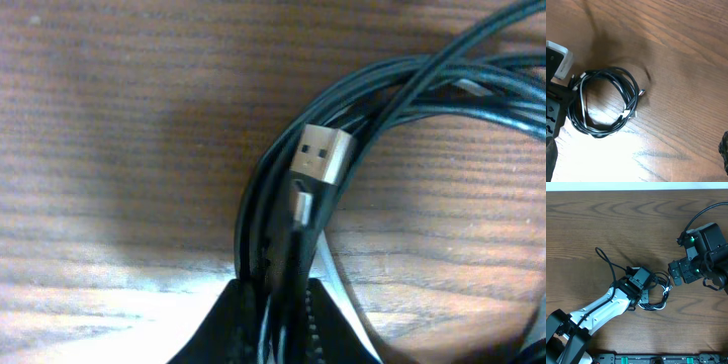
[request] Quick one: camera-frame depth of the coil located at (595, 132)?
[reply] 32.1 cm or so.
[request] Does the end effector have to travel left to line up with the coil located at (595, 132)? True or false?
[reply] True
